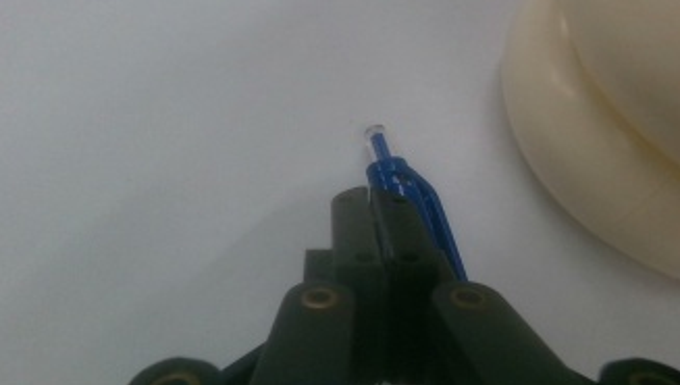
Looking at the spot at (231, 105) and the spot at (545, 304), the camera sits closer to the spot at (545, 304).
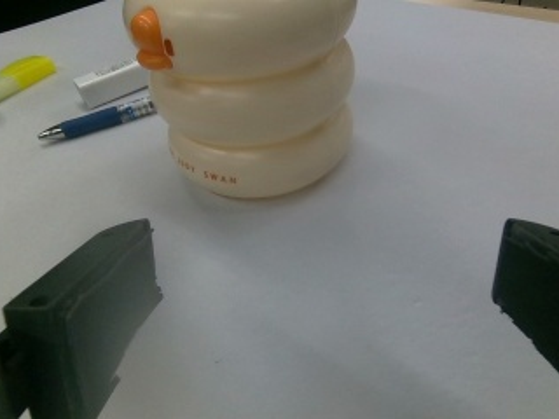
Looking at the spot at (234, 70) and the spot at (32, 379), the camera sits closer to the spot at (32, 379).
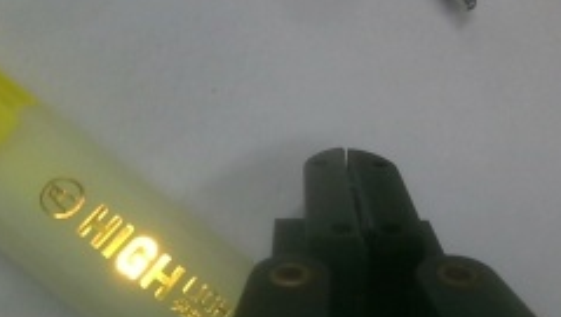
Looking at the spot at (388, 205) and the spot at (477, 205), the camera sits closer to the spot at (388, 205).
